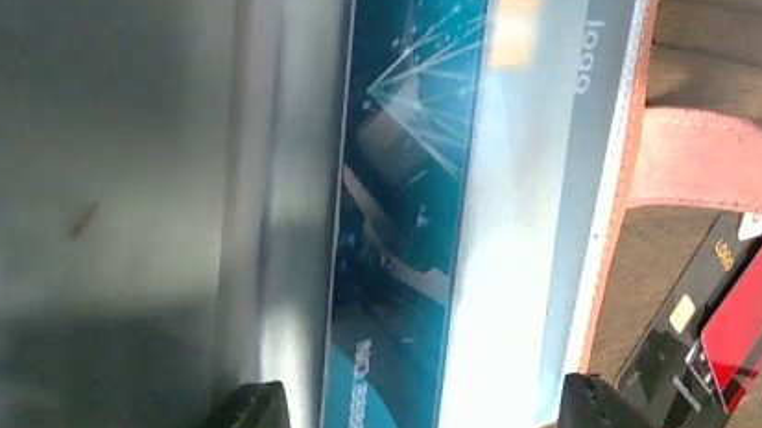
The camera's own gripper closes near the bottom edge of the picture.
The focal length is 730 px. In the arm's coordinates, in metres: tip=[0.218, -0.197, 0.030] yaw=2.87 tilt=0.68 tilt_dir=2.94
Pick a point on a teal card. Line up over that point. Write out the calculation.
Teal card: at (406, 189)
Where the gripper would land: (369, 374)
Gap right in the image ≈ 0.007 m
Gap up in the image ≈ 0.028 m
Image right, in the arm's axes = (cos(yaw), sin(yaw)) = (cos(2.87), sin(2.87)) = (-0.963, 0.268)
Image up, in the arm's axes = (-sin(yaw), cos(yaw)) = (-0.268, -0.963)
Move = gap right × image right + gap up × image up = 0.007 × (-0.963, 0.268) + 0.028 × (-0.268, -0.963) = (-0.014, -0.025) m
New position = tip + move = (0.218, -0.197) + (-0.014, -0.025) = (0.204, -0.222) m
Distance to move = √((-0.014)² + (-0.025)²) = 0.029 m
Lined up before the move (within 0.02 m)? 0.029 ≥ 0.02, so no
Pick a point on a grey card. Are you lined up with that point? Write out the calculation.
Grey card: at (593, 109)
Where the gripper would land: (369, 374)
Gap right in the image ≈ 0.046 m
Gap up in the image ≈ 0.030 m
Image right, in the arm's axes = (cos(yaw), sin(yaw)) = (cos(2.87), sin(2.87)) = (-0.963, 0.268)
Image up, in the arm's axes = (-sin(yaw), cos(yaw)) = (-0.268, -0.963)
Move = gap right × image right + gap up × image up = 0.046 × (-0.963, 0.268) + 0.030 × (-0.268, -0.963) = (-0.052, -0.017) m
New position = tip + move = (0.218, -0.197) + (-0.052, -0.017) = (0.166, -0.214) m
Distance to move = √((-0.052)² + (-0.017)²) = 0.055 m
Lined up (within 0.02 m)? 0.055 ≥ 0.02, so no
